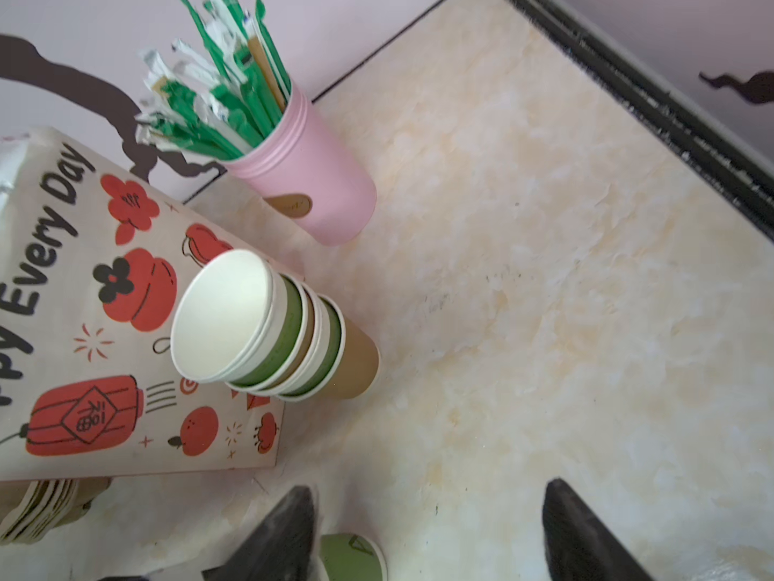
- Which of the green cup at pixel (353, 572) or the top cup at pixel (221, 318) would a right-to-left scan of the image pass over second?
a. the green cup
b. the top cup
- b
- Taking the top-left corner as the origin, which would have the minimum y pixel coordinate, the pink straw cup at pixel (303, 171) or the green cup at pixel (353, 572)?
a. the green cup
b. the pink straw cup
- b
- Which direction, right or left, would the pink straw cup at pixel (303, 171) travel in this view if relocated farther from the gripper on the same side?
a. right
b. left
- b
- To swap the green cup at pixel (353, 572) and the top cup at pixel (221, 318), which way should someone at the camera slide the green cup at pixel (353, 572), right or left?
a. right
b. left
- b
